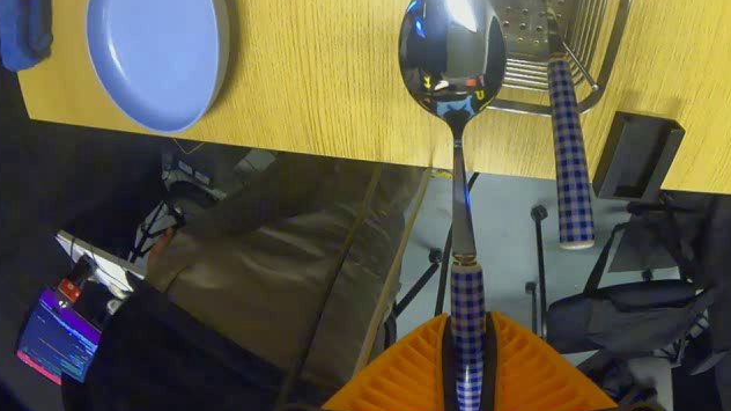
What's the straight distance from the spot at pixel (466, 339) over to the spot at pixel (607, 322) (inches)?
~37.0 inches

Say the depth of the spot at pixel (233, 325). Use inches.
Estimated at 14.0 inches.

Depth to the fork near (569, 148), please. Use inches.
Maybe 5.3 inches.

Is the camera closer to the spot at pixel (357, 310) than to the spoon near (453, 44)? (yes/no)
No

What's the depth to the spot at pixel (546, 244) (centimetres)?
Close to 122.5 centimetres.

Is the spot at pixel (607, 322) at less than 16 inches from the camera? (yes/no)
No

